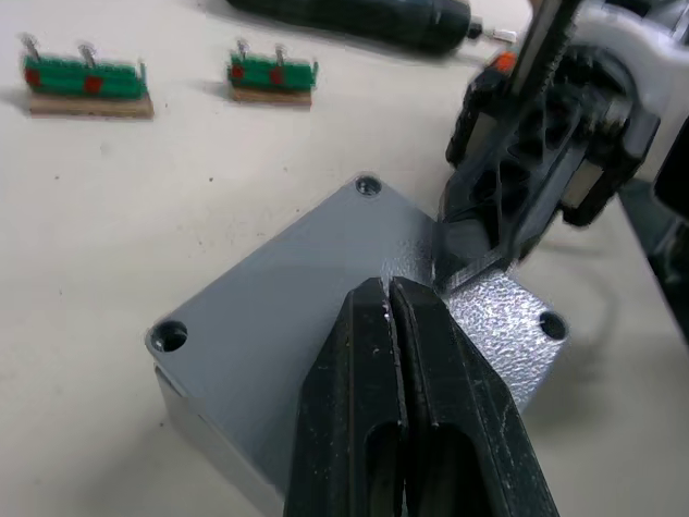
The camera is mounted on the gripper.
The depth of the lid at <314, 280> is 4.3 in.
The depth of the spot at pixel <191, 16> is 10.0 in.
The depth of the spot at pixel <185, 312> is 3.9 in.
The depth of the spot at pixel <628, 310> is 8.4 in.
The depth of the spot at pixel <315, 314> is 4.1 in.
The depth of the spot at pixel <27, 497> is 4.4 in.
